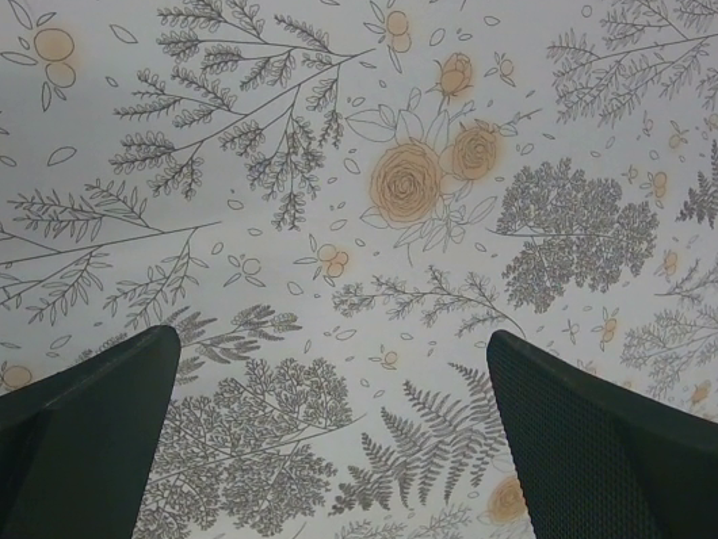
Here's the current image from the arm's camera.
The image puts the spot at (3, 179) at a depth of 19 cm.
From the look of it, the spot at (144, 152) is 21 cm from the camera.
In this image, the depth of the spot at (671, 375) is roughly 40 cm.
